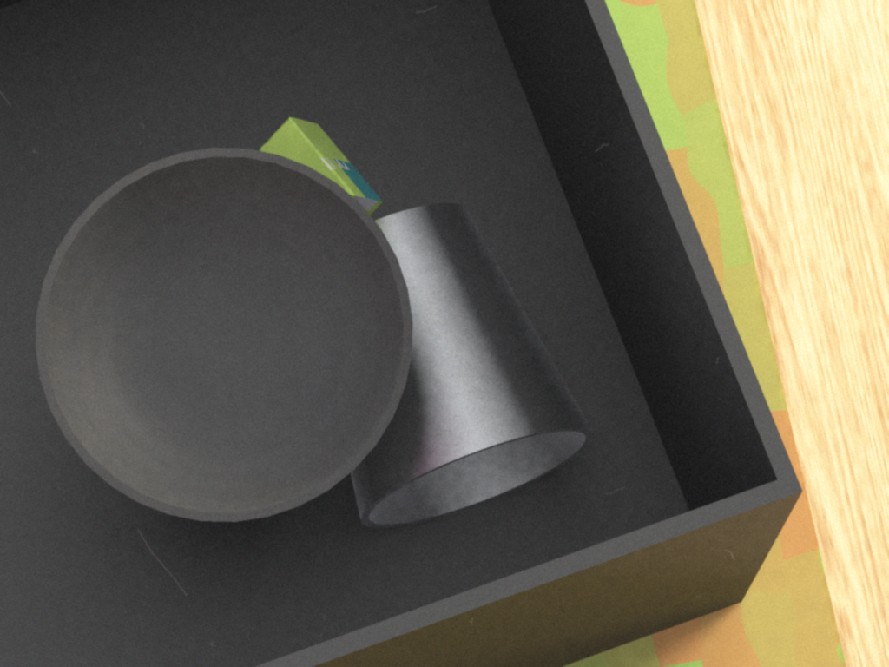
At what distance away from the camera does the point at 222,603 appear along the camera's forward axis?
4.468ft

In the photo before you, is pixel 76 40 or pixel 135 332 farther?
pixel 76 40

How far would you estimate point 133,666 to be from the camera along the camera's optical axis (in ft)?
4.445

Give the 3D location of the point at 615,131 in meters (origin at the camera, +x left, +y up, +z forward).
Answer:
(-0.055, 0.066, 1.274)

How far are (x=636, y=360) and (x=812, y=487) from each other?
0.811 metres

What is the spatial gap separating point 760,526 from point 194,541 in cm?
22.6

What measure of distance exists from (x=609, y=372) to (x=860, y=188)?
856mm

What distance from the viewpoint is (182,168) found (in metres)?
1.294

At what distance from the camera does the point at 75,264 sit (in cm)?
129.5

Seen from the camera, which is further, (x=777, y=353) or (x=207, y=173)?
(x=777, y=353)

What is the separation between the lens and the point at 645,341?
1.348 m

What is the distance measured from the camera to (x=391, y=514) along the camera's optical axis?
135.5 centimetres

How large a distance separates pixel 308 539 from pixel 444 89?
173 millimetres

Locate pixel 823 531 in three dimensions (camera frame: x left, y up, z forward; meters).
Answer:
(-0.209, -0.110, 2.167)

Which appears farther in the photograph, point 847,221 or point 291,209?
point 847,221

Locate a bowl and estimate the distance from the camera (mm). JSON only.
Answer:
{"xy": [224, 334], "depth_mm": 1309}

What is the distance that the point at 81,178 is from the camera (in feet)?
4.597

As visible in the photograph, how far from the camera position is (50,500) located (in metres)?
1.369
